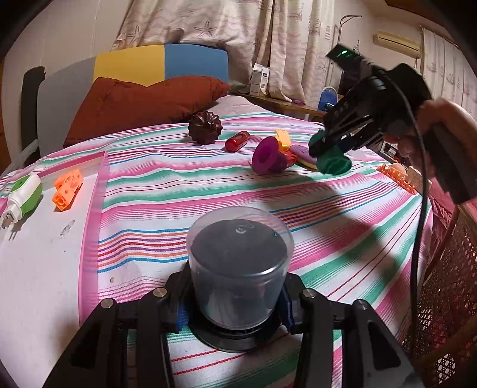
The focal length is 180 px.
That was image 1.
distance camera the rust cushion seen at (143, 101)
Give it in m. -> I'd estimate 0.41 metres.
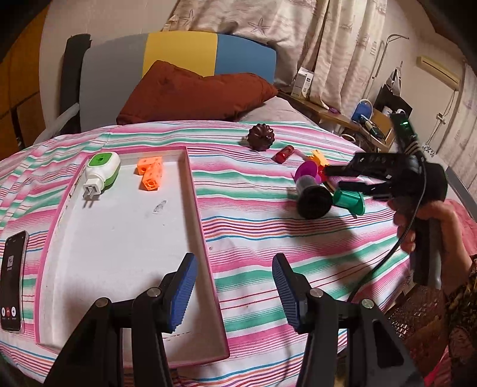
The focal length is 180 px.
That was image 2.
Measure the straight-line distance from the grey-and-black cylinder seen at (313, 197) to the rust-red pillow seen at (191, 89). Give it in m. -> That's roughly 0.49 metres.
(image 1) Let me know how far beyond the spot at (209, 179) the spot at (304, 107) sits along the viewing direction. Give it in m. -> Roughly 0.75 metres.
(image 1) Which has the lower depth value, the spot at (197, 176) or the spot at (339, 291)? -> The spot at (339, 291) is nearer.
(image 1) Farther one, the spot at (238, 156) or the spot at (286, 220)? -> The more distant is the spot at (238, 156).
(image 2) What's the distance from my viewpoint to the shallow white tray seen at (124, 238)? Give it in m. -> Its depth is about 0.18 metres.
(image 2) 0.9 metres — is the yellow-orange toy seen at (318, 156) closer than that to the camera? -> Yep.
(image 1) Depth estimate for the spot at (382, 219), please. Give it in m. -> Its depth is about 0.20 metres.
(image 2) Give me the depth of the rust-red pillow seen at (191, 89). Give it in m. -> Approximately 0.47 metres.
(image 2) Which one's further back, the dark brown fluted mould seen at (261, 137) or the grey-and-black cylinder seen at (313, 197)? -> The dark brown fluted mould.
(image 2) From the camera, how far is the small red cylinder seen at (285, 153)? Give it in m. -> Roughly 0.38 metres.
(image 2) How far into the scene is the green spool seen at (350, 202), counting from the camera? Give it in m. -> It's about 0.31 metres away.
